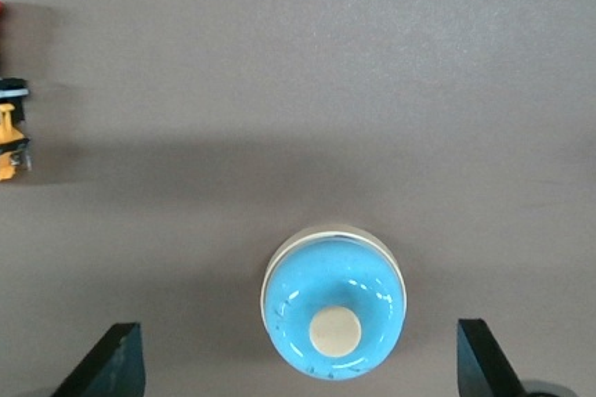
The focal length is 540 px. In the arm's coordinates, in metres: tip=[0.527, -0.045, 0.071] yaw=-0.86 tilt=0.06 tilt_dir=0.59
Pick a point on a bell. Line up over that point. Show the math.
Bell: pixel (335, 303)
Where the gripper would land: (305, 280)
Error right in the picture ≈ 0.011 m
Error up in the picture ≈ -0.007 m
Picture right, in the arm's axes = (cos(yaw), sin(yaw)) = (cos(-0.86), sin(-0.86)) = (0.652, -0.758)
Picture up, in the arm's axes = (-sin(yaw), cos(yaw)) = (0.758, 0.652)
Move = error right × picture right + error up × picture up = 0.011 × (0.652, -0.758) + (-0.007) × (0.758, 0.652) = (0.002, -0.013) m
New position = tip + move = (0.527, -0.045) + (0.002, -0.013) = (0.529, -0.058) m
Length of the move = √(0.002² + (-0.013)²) = 0.013 m
Lined up before moving (within 0.02 m)? 0.013 < 0.02, so yes
